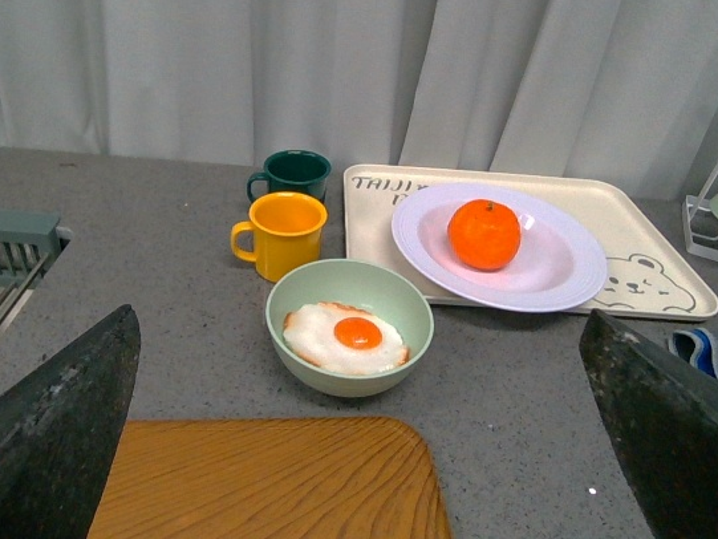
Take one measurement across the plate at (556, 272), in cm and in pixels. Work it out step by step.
True size: about 22.9 cm
Edges: (393, 212), (603, 282)
Size in pixels = sqrt((603 - 393)^2 + (282 - 212)^2) = 221 px
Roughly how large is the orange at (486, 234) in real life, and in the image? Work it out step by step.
True size: about 7.3 cm
Edges: (447, 234), (520, 234)
Size in pixels = 520 - 447 = 73 px
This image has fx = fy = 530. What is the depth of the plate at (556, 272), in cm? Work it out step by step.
Distance = focal length * true size / size in pixels = 530 * 22.9 / 221 = 54.9 cm
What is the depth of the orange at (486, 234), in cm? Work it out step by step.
Distance = focal length * true size / size in pixels = 530 * 7.3 / 73 = 53.0 cm
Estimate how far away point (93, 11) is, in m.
0.652
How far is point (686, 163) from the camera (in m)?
0.694
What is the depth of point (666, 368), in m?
0.079
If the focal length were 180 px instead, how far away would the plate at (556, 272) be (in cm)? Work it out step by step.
Distance = focal length * true size / size in pixels = 180 * 22.9 / 221 = 18.7 cm
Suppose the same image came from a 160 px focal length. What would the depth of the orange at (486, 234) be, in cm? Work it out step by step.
Distance = focal length * true size / size in pixels = 160 * 7.3 / 73 = 16.0 cm
